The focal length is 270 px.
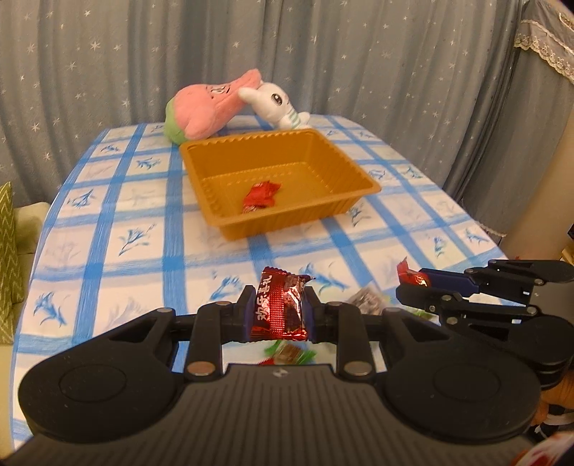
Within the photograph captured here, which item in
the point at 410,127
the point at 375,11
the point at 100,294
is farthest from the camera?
the point at 410,127

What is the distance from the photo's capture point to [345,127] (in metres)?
0.769

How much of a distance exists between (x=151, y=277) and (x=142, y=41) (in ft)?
2.214

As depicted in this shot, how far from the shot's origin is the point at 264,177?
1.577 ft

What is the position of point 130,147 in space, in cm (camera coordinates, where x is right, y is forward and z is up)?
(-35.6, 54.6, 19.0)

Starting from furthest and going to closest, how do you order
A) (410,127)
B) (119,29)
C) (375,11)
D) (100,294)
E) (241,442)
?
1. (410,127)
2. (375,11)
3. (119,29)
4. (100,294)
5. (241,442)

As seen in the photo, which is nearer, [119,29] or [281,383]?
[281,383]

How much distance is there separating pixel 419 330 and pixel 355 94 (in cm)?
98.2

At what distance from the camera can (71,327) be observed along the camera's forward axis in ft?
0.729

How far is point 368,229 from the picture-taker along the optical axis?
41.5 cm

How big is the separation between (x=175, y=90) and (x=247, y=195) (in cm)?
53.8

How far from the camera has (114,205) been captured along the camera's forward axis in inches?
15.13

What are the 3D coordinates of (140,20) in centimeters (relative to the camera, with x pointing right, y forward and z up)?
(-39.1, 50.0, 57.6)

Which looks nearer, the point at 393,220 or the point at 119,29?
the point at 393,220

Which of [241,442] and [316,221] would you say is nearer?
[241,442]

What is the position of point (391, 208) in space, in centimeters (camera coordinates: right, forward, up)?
(20.8, 46.9, 3.4)

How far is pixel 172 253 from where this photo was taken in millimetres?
332

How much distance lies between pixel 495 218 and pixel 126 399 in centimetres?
157.2

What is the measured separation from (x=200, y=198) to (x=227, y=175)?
16.4 cm

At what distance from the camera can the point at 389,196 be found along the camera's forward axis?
19.60 inches

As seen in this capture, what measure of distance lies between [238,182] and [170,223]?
145 mm

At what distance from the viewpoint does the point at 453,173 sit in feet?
4.032

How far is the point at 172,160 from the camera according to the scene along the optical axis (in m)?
0.511
